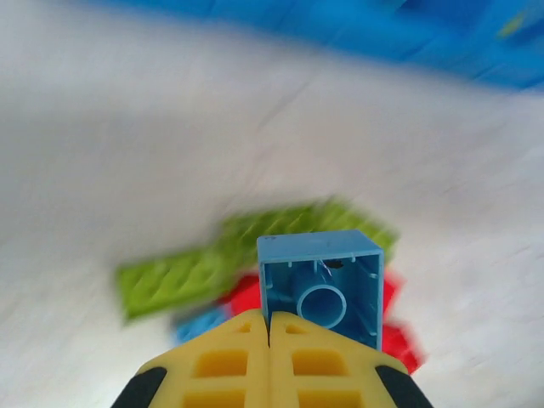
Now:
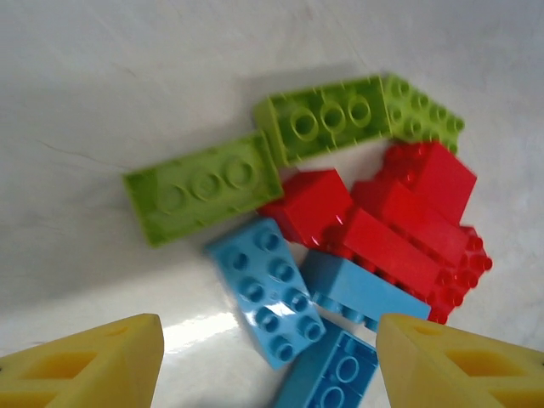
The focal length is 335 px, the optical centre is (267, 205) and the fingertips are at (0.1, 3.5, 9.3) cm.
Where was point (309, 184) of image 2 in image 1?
[251, 284]
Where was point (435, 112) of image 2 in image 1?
[372, 227]
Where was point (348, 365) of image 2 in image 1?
out of view
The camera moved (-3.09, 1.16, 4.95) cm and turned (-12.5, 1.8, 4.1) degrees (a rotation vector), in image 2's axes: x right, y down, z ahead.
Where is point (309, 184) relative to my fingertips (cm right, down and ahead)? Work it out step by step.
Same point in image 1: (251, 284)
Lens distortion: small
Without the rotation = (251, 284) rotated by (12.5, -1.8, -4.1) degrees = (244, 211)
Parallax in x = 244 - 309 = -65 px
Pixels from centre = 244 - 267 = -23 px
Depth = (focal length * move right - pixels from centre * move ahead) / parallax = (335 * (-3.09) - (-23) * 4.95) / (-65) = (-1035.15 - (-113.85)) / (-65) = -921.3 / (-65) = 14.2 cm
Right of the camera = (x - centre x) * depth / focal length = (309 - 267) * 14.2 / 335 = 1.8 cm
Down from the camera = (y - centre y) * depth / focal length = (184 - 205) * 14.2 / 335 = -0.9 cm
Offset = (right, down, depth) - fingertips = (1.8, -0.9, 14.2) - (0.1, 3.5, 9.3) = (1.7, -4.4, 4.9) cm
Would closing now pinch that exact spot? no
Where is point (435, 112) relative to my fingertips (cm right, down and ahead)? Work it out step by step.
Same point in image 1: (372, 227)
Lens distortion: small
Without the rotation = (372, 227) rotated by (12.5, -1.8, -4.1) degrees = (360, 146)
Parallax in x = 360 - 435 = -75 px
Pixels from centre = 360 - 267 = 93 px
Depth = (focal length * move right - pixels from centre * move ahead) / parallax = (335 * (-3.09) - 93 * 4.95) / (-75) = (-1035.15 - 460.35) / (-75) = -1495.5 / (-75) = 19.9 cm
Right of the camera ≈ 10.1 cm
Down from the camera ≈ -5.6 cm
Offset = (right, down, depth) - fingertips = (10.1, -5.6, 19.9) - (0.1, 3.5, 9.3) = (10.0, -9.1, 10.6) cm
Would closing now pinch that exact spot? no
